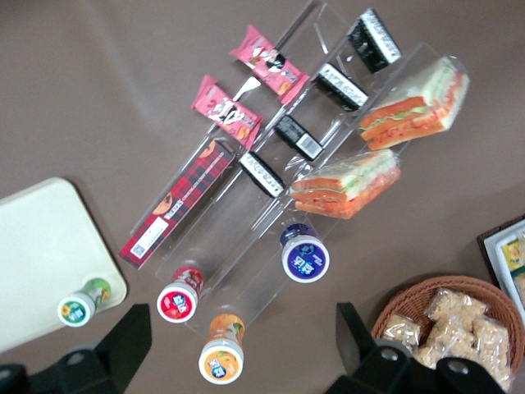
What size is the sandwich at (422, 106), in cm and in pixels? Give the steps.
Real span ~ 14.7 cm
Endpoints: (368, 140), (468, 78)
Span in pixels = sqrt((468 - 368)**2 + (140 - 78)**2) = 118 px
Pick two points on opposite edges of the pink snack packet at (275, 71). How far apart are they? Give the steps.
Real span ~ 11.6 cm
Endpoints: (243, 42), (298, 92)
Span in pixels = sqrt((298 - 243)**2 + (92 - 42)**2) = 74 px
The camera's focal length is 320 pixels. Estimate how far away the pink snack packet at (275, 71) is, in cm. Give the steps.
Depth = focal length * real span / span in pixels = 320 * 11.6 / 74 = 50.2 cm
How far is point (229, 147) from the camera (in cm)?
55.8
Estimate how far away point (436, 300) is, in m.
0.592
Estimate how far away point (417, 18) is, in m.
0.542
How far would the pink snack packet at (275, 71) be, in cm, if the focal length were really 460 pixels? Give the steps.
Depth = focal length * real span / span in pixels = 460 * 11.6 / 74 = 72.1 cm
